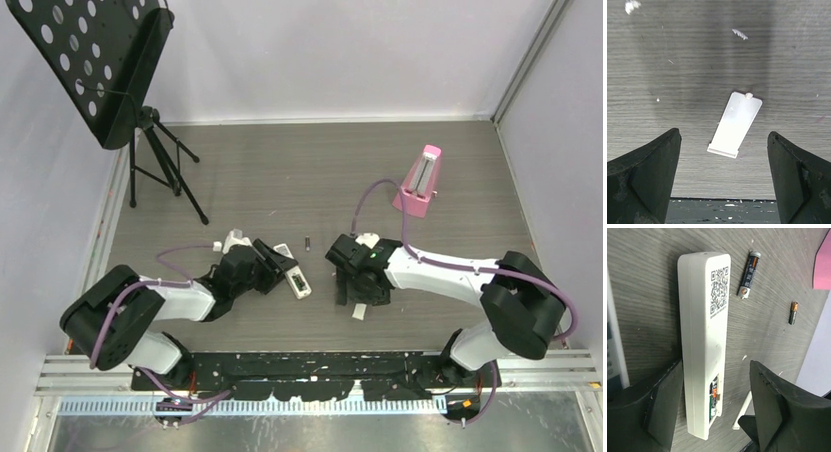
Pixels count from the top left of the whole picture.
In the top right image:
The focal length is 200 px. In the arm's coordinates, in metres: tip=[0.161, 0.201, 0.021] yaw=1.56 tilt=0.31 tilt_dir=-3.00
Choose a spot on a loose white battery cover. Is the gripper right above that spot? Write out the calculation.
Loose white battery cover: at (736, 123)
Going straight down, the gripper lands at: (724, 123)
Error right in the image ≈ 0.009 m
Error up in the image ≈ 0.000 m
Image right, in the arm's axes = (cos(yaw), sin(yaw)) = (cos(1.56), sin(1.56)) = (0.011, 1.000)
Image up, in the arm's axes = (-sin(yaw), cos(yaw)) = (-1.000, 0.011)
Move = error right × image right + error up × image up = 0.009 × (0.011, 1.000) + 0.000 × (-1.000, 0.011) = (0.000, 0.009) m
Goal = tip + move = (0.161, 0.201) + (0.000, 0.009) = (0.161, 0.210) m
Distance to move = √(0.000² + 0.009²) = 0.009 m
Lined up (within 0.02 m)? 0.009 < 0.02, so yes
